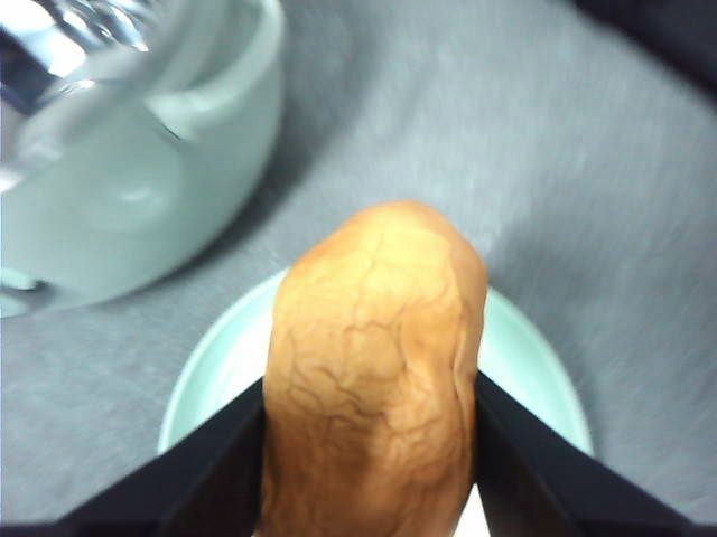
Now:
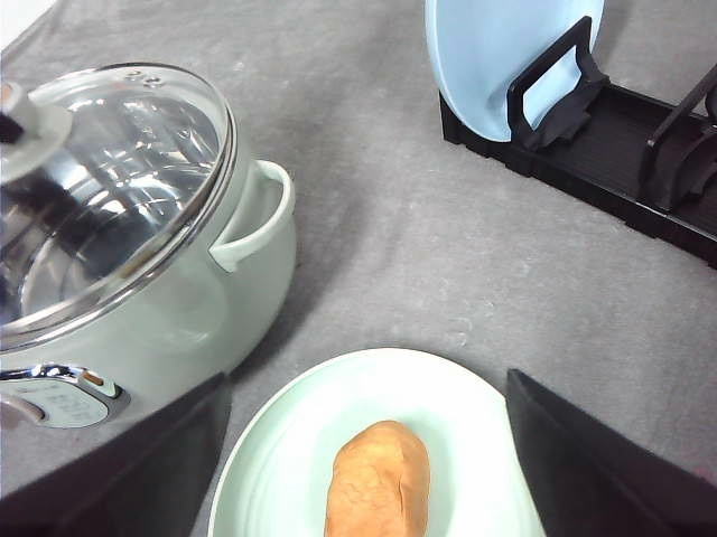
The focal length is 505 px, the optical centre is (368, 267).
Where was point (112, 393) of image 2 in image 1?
[30, 286]
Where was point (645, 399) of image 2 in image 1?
[704, 345]
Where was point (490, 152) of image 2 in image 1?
out of view
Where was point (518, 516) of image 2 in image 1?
hidden
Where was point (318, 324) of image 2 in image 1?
[305, 205]
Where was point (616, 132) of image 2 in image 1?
out of view
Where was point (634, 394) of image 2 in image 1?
[692, 336]
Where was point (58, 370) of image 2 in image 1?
out of view
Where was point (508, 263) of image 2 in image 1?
[560, 147]
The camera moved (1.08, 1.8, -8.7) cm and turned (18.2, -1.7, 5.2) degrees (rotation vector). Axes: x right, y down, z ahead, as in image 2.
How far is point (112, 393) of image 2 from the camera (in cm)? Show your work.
Match in image 1: (30, 286)
Lens distortion: small
Corrected for the turn = (30, 286) rotated by (-18.2, 1.7, -5.2) degrees = (38, 485)
Disparity in y = 485 − 393 = 92 px
Pixels from centre = 485 − 267 = 218 px
Depth = (focal length × move down − pixels from centre × move ahead) ÷ disparity = (505 × 1.8 − 218 × (-8.7)) ÷ 92 = (909 − (-1896.6)) ÷ 92 = 2805.6 ÷ 92 = 30.5 cm
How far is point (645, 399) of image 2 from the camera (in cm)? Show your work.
Match in image 1: (704, 345)
Lens distortion: small
Corrected for the turn = (704, 345) rotated by (-18.2, 1.7, -5.2) degrees = (775, 490)
Disparity in x = 775 − 645 = 130 px
Pixels from centre = 775 − 368 = 407 px
Depth = (focal length × move right − pixels from centre × move ahead) ÷ disparity = (505 × 1.08 − 407 × (-8.7)) ÷ 130 = (545.4 − (-3540.9)) ÷ 130 = 4086.3 ÷ 130 = 31.4 cm
